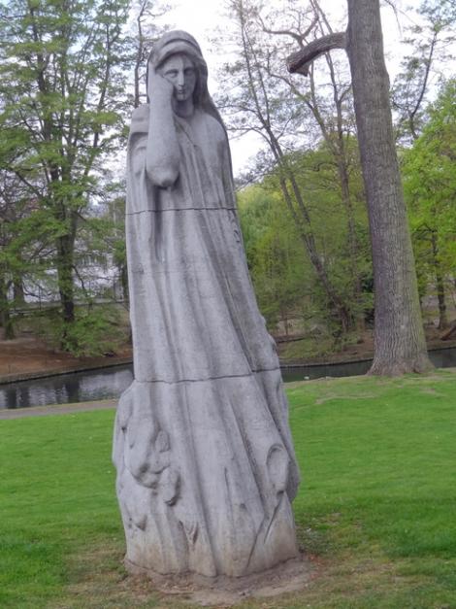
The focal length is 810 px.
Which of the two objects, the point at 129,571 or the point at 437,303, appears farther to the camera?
the point at 437,303

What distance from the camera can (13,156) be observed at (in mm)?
36344

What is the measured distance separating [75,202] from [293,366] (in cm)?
1170

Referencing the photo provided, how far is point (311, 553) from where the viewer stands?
20.5 ft

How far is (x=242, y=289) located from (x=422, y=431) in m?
7.16

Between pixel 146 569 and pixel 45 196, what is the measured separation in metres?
33.1

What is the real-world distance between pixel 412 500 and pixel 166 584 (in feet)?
9.91

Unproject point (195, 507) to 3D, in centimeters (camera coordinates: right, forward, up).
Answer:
(-22, 557, -139)

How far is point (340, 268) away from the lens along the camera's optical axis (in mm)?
34031

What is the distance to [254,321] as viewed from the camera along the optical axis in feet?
20.0

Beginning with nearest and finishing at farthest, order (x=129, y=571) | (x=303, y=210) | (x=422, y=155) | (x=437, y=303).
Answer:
(x=129, y=571), (x=422, y=155), (x=303, y=210), (x=437, y=303)

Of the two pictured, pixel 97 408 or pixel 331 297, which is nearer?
pixel 97 408

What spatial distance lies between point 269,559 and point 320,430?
7.67 metres

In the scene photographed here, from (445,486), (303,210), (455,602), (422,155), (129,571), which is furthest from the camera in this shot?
(303,210)

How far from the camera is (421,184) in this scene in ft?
83.9

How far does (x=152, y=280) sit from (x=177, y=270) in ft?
0.70

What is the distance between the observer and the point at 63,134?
123 ft

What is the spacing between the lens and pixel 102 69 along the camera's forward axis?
38.5 m

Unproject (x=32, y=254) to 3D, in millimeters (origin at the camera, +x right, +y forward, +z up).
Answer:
(-9067, 37594, 2295)

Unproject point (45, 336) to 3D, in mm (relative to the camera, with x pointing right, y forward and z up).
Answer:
(-8609, 38156, -1507)

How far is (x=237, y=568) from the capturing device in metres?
5.55

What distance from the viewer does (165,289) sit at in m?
5.92
